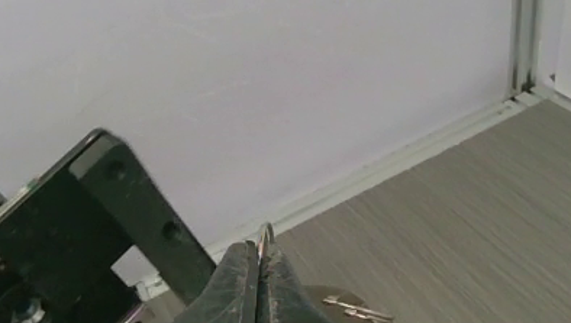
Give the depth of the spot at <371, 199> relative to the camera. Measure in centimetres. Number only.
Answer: 80.6
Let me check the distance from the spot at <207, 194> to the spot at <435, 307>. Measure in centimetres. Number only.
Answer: 32.4
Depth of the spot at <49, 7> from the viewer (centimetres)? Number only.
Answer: 61.5
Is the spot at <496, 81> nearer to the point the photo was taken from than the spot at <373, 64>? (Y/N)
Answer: N.
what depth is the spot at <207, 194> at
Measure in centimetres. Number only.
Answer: 81.7
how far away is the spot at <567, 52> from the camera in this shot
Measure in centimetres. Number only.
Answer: 87.9
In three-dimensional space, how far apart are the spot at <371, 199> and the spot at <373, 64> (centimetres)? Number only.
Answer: 17.8
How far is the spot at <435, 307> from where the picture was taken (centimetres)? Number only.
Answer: 65.8
